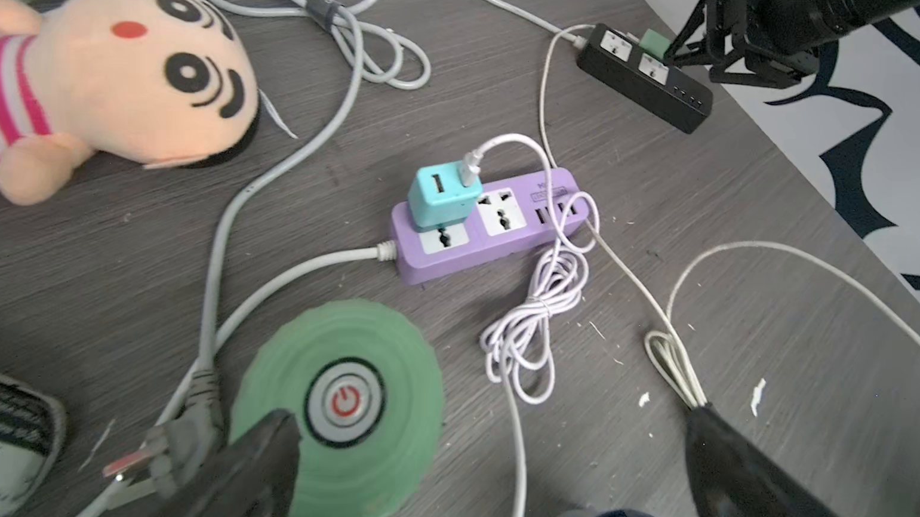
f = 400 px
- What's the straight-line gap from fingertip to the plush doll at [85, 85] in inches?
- Roughly 10.1 in
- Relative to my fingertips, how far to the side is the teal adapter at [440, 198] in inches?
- Left by 1.0 in
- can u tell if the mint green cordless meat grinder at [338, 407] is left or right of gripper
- Left
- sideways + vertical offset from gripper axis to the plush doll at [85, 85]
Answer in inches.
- Left by 8.0 in, up by 1.9 in
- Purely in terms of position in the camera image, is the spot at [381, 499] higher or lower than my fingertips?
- Lower
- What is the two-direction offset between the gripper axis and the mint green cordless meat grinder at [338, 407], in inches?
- Left by 2.1 in, down by 1.5 in
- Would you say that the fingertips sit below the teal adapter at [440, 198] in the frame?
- Yes
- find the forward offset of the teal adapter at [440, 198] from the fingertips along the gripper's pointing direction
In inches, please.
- Roughly 6.3 in
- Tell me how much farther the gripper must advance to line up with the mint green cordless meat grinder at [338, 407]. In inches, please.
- Roughly 1.5 in
